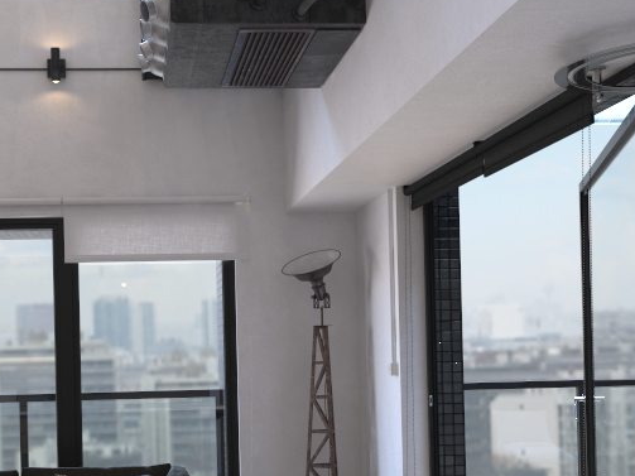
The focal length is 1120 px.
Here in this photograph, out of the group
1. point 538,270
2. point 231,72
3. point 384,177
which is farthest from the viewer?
point 538,270

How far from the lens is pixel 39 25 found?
627 cm

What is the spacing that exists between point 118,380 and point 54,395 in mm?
364

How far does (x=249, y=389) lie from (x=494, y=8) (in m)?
3.80

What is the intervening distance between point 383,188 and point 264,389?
1.44 meters

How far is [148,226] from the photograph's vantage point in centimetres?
624

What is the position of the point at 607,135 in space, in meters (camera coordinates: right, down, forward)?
(10.65, -3.70, 42.95)

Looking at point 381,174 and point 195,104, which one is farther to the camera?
point 195,104

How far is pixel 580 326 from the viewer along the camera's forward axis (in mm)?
42554

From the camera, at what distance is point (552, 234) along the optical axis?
43058 mm

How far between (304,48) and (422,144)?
60 cm

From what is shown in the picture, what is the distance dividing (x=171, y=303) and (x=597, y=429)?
8.13ft

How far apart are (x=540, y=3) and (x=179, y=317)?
3.98 meters

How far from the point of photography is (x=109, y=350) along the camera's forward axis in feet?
20.4

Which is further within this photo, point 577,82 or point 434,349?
point 434,349

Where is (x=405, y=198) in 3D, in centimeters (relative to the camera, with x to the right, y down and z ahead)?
(42, -18, 549)

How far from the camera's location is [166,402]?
20.5 ft

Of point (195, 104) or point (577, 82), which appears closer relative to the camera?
point (577, 82)

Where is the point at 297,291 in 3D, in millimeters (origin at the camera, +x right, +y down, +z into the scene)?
(-116, 301, 6355)

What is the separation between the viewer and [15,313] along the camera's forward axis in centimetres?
616

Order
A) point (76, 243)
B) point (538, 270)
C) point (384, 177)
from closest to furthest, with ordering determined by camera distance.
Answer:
point (384, 177), point (76, 243), point (538, 270)

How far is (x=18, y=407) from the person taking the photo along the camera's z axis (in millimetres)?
6111

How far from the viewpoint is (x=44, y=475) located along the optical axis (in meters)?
5.56
